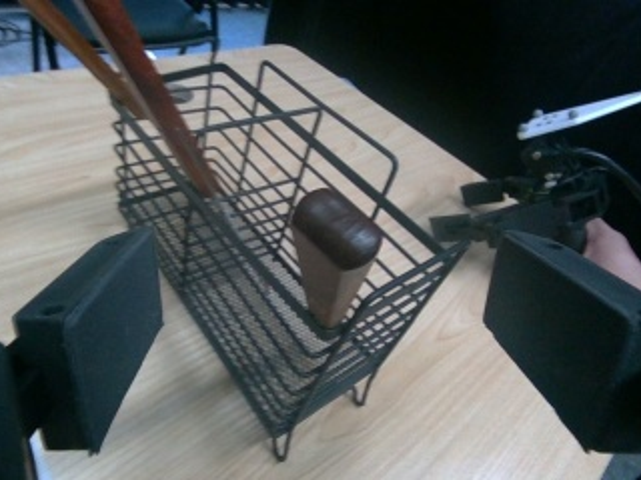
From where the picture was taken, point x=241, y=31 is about 212.4cm away.
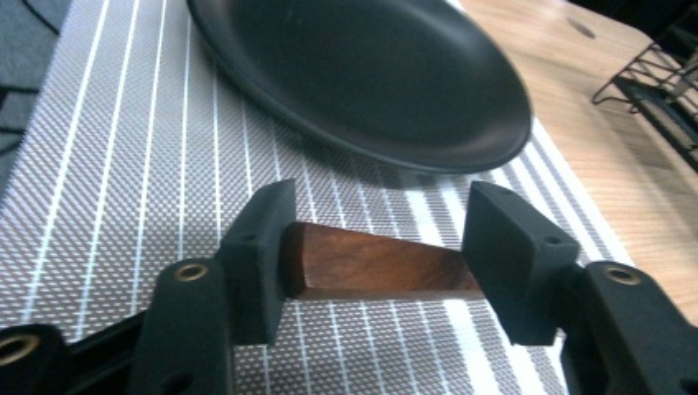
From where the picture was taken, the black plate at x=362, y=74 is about 21.3cm away.
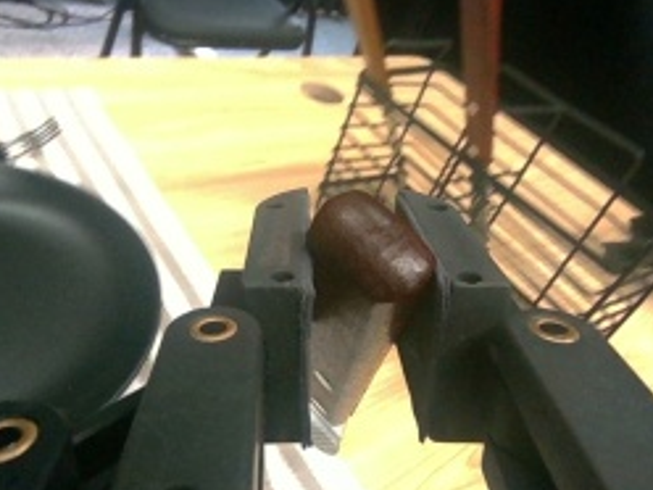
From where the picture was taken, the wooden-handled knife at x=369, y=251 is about 8.4cm away.
